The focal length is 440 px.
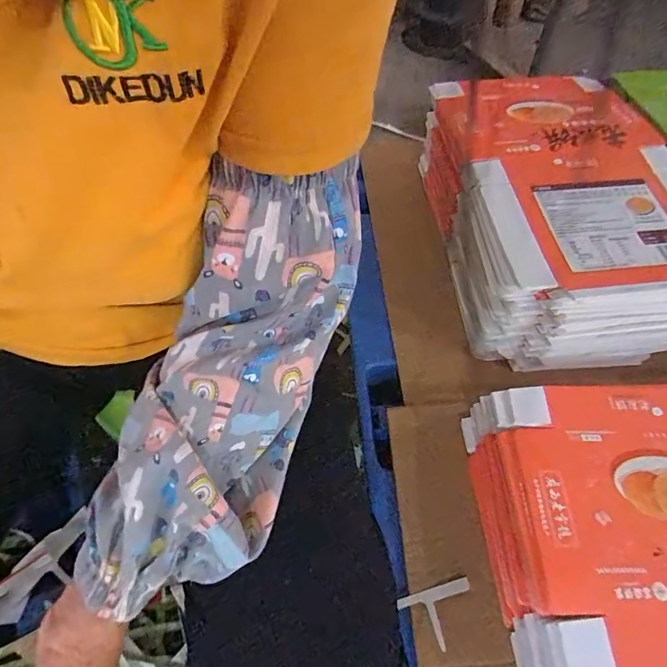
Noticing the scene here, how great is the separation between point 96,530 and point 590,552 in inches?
16.24

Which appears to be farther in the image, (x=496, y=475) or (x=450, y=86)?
(x=450, y=86)

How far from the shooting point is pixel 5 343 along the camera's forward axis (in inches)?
13.30

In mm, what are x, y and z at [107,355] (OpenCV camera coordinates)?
(-168, 16, 344)

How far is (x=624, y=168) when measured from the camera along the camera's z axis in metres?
0.69

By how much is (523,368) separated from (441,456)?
0.584 feet

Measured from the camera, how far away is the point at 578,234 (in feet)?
1.80

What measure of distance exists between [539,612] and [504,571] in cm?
5.1

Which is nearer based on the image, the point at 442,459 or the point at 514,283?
the point at 514,283

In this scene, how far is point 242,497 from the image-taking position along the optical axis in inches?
11.77

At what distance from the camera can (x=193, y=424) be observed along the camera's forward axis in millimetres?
286

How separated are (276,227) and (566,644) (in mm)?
415

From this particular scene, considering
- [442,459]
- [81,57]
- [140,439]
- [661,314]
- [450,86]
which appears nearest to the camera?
[81,57]

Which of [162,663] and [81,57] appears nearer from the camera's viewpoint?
[81,57]

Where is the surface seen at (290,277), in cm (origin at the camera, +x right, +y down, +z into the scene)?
(-2.3, -3.1, 24.3)

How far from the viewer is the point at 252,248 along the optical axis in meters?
0.23

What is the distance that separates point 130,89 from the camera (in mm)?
160

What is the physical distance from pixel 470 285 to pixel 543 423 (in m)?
0.22

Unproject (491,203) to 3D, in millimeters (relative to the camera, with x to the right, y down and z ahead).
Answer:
(206, -170, 561)

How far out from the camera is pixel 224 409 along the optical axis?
0.928 feet

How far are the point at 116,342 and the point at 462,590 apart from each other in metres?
0.41

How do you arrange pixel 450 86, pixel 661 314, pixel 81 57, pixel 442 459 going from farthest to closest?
pixel 450 86 > pixel 442 459 > pixel 661 314 > pixel 81 57

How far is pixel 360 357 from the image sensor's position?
64.6 centimetres
